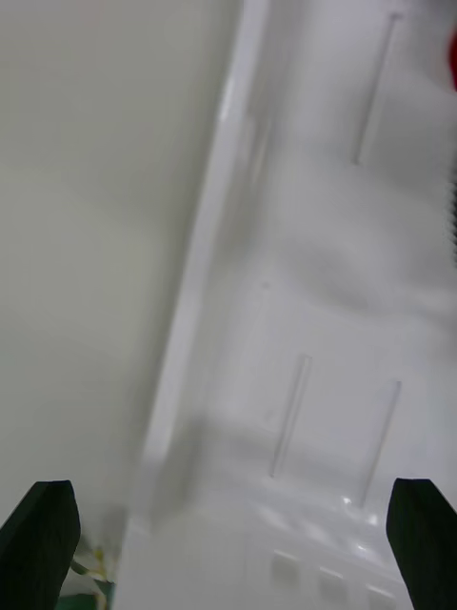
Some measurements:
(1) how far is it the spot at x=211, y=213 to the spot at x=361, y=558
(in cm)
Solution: about 20.4 centimetres
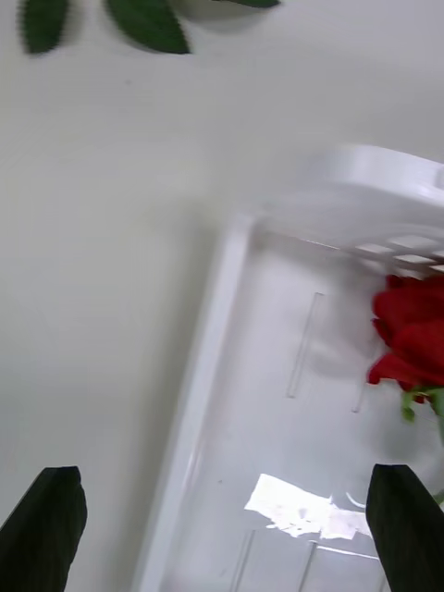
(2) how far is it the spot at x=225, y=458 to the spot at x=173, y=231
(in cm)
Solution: about 15.9 centimetres
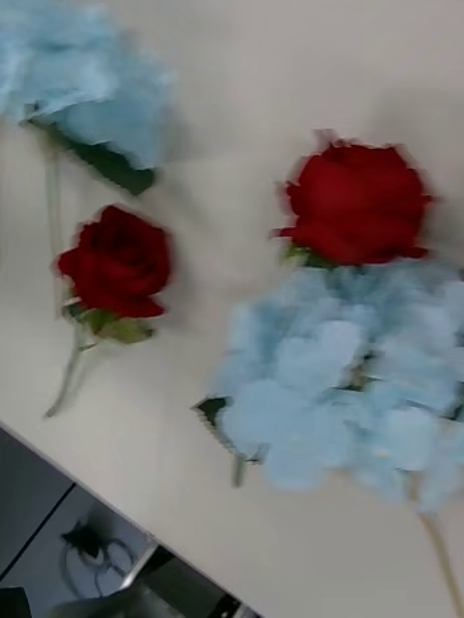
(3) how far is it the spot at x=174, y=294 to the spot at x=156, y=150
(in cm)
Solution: about 11.3 centimetres
